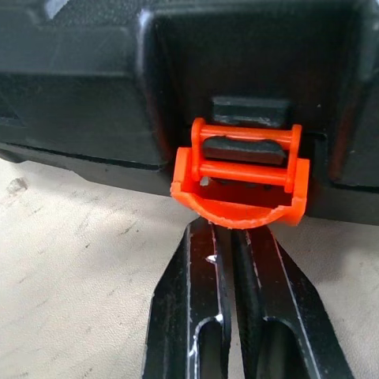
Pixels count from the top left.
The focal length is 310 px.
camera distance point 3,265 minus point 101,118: 49 mm
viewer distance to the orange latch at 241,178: 65 mm
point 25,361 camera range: 98 mm
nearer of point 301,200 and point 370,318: point 301,200
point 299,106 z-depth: 63 mm
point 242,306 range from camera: 68 mm
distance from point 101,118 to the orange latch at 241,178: 32 mm
